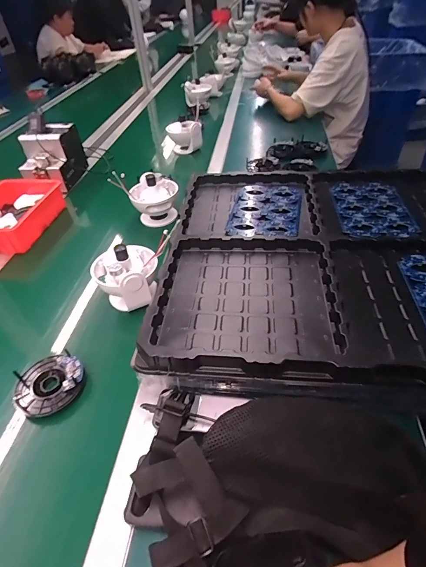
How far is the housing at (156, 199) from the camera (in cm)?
83.7
